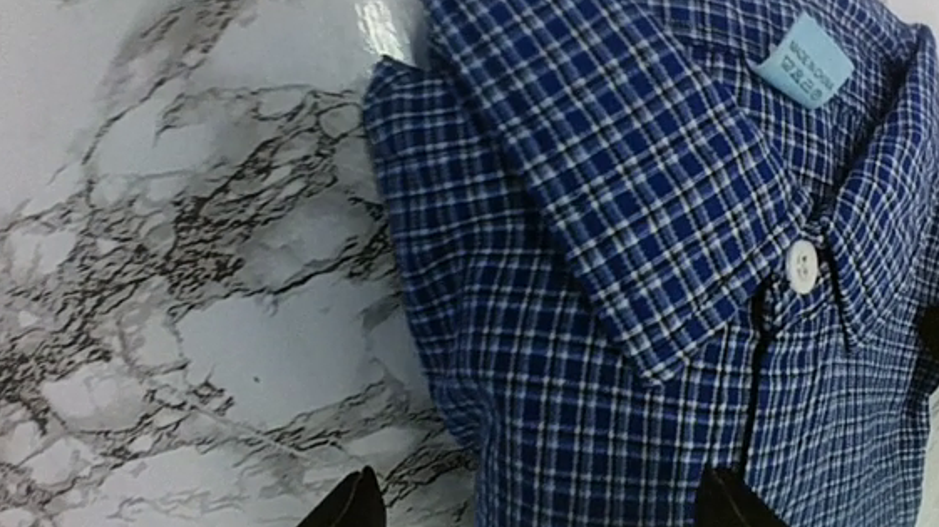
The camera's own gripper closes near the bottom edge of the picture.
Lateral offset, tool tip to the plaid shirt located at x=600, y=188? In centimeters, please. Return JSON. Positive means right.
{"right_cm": 1.2}
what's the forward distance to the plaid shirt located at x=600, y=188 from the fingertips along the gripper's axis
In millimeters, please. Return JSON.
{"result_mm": 39}
